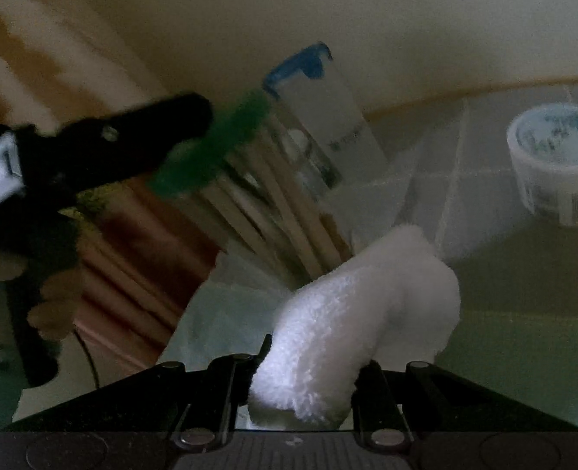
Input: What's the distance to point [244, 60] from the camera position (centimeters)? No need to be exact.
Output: It's about 52 centimeters away.
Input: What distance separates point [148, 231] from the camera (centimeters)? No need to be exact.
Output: I'd estimate 51 centimeters.
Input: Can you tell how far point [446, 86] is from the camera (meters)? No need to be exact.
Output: I'd estimate 0.39 meters.
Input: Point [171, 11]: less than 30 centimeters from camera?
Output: No.
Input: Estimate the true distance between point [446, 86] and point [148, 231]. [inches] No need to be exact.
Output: Just about 21 inches.
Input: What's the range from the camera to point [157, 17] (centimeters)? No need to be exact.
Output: Depth: 50 centimeters.
